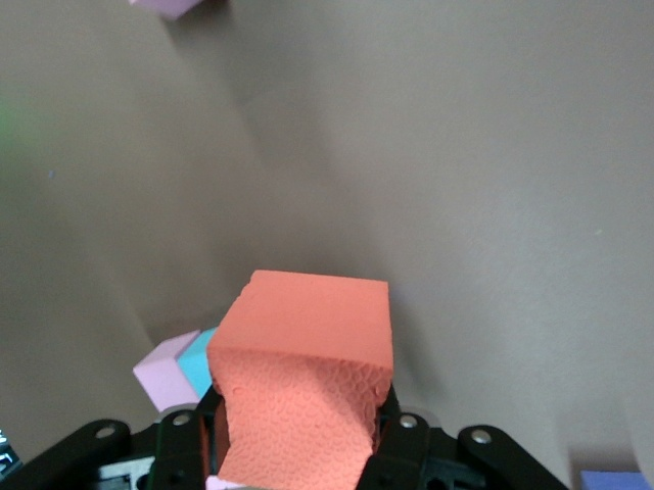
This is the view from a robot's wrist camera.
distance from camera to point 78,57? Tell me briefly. Estimated at 39 centimeters.
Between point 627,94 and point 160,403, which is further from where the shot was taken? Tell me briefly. Point 160,403.
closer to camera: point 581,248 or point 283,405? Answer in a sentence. Point 283,405 is the nearer one.
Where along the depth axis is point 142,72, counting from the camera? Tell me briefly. Somewhere near 39 centimeters.
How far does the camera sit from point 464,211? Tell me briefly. Depth: 37 centimeters.
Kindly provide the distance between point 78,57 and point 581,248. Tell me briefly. About 52 centimeters apart.
